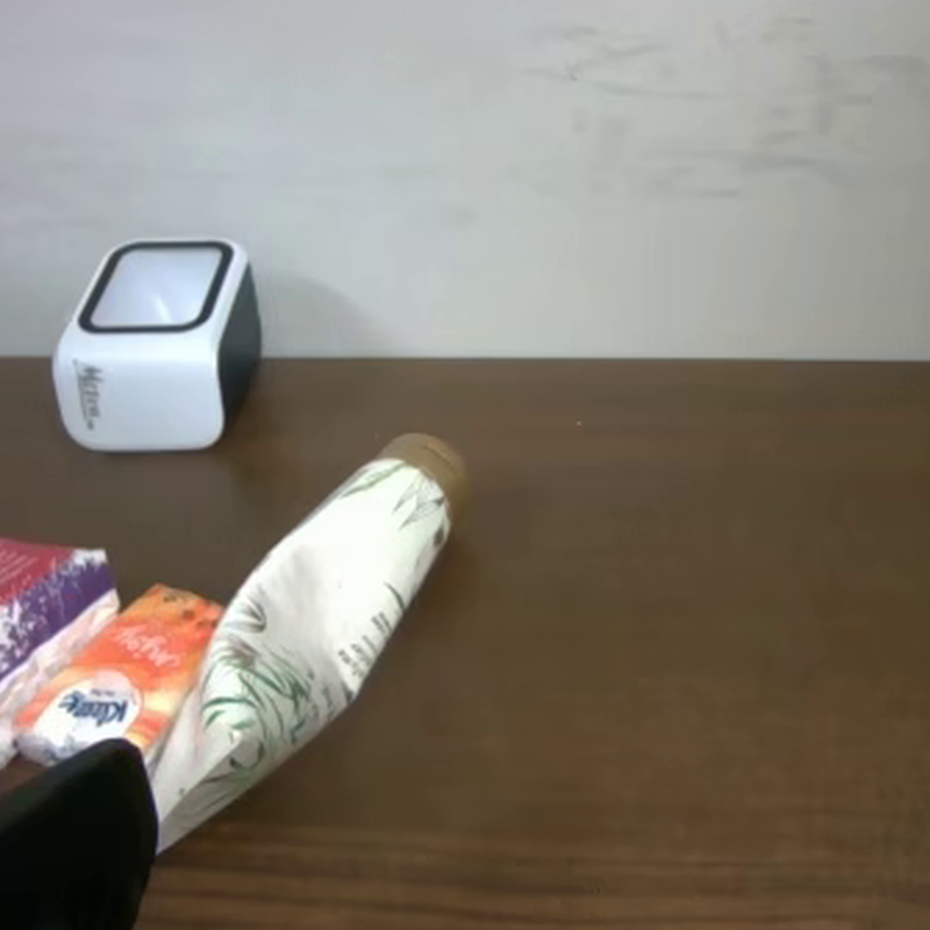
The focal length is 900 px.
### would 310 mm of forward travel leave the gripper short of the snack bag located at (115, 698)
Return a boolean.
false

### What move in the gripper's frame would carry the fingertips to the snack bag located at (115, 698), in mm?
left by 165 mm, then down by 128 mm, then forward by 170 mm

